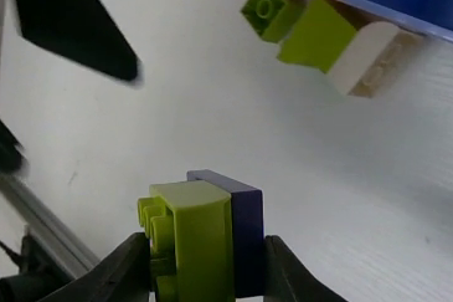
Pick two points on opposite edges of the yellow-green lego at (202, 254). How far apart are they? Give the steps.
True size ≈ 2.3 cm
Opposite edges: (152, 257), (232, 253)
Size in the image = √((232 − 152)² + (257 − 253)²) = 80 px
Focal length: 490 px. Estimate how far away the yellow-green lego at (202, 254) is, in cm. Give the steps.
Depth = focal length × true size ÷ size in the image = 490 × 2.3 ÷ 80 = 14.1 cm
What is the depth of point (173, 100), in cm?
44.2
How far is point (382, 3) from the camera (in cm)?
24.8
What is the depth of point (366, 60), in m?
0.270
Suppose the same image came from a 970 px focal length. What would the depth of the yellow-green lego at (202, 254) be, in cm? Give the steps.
Depth = focal length × true size ÷ size in the image = 970 × 2.3 ÷ 80 = 27.9 cm
